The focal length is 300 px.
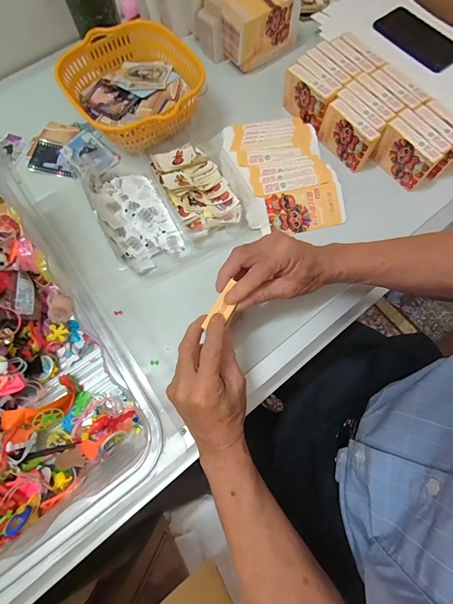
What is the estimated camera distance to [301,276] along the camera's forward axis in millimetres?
337

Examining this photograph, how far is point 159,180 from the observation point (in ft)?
1.521

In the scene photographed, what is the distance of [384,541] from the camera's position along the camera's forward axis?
258mm

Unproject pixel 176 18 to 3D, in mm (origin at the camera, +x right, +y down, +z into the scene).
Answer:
(-98, -557, 593)

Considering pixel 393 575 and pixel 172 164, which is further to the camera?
pixel 172 164

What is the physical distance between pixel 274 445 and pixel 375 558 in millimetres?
213

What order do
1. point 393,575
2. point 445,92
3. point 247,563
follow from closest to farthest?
1. point 393,575
2. point 247,563
3. point 445,92

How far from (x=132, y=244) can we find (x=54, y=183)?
0.623 feet

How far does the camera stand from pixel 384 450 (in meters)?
0.287

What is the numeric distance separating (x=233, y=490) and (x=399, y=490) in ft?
0.502

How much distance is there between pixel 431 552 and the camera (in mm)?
201

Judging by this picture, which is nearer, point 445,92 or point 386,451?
point 386,451

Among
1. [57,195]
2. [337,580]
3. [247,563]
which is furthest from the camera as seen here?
[57,195]

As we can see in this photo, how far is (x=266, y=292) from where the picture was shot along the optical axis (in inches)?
13.45

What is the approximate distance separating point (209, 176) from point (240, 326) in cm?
24.0

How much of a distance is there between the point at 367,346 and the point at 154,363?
32.3 centimetres

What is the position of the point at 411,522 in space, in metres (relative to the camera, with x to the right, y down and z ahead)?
(0.145, 0.172, 0.235)

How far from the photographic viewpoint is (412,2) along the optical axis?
0.601 m

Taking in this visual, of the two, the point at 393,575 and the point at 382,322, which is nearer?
the point at 393,575

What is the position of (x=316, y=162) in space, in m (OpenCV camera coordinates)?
(0.139, -0.216, 0.466)

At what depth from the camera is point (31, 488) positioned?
350 millimetres

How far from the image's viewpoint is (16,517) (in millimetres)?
321

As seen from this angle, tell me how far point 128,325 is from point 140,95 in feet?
1.206
